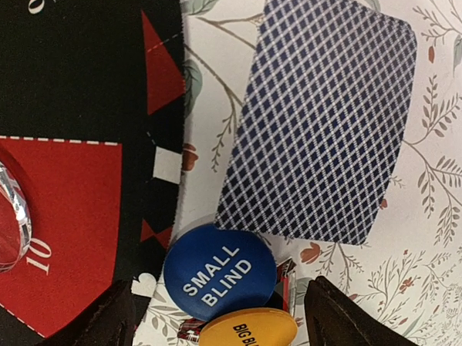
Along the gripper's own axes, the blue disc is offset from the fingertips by 0 mm to the left, 0 mm up and 11 mm forward.
